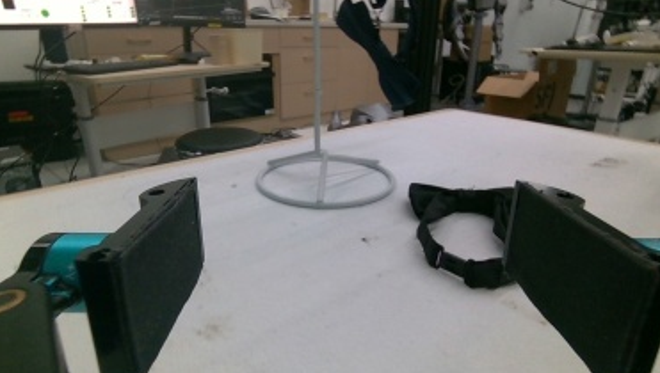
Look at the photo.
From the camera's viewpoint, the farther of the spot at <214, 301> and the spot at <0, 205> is the spot at <0, 205>.
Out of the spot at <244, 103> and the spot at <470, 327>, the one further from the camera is the spot at <244, 103>.
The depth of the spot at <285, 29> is 279.8cm.
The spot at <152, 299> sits 6.9cm from the camera.
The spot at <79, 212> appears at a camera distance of 31.7cm.
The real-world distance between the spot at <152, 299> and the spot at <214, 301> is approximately 15.8cm.
